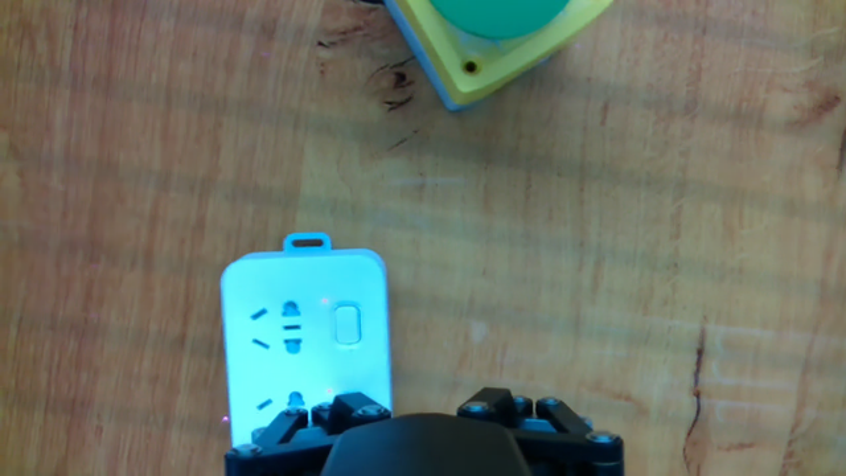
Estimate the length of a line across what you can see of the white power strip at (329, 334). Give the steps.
True size ≈ 7.4 cm
Endpoints: (224, 342), (388, 330)
Size in pixels = √((388 − 224)² + (342 − 330)²) = 164 px
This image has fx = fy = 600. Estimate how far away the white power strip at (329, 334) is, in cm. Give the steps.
Depth = focal length × true size ÷ size in pixels = 600 × 7.4 ÷ 164 = 27.1 cm
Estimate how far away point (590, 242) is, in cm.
30.8
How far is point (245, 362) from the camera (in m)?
0.28
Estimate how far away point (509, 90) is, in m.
0.30
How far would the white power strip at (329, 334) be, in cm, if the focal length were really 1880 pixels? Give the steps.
Depth = focal length × true size ÷ size in pixels = 1880 × 7.4 ÷ 164 = 84.8 cm
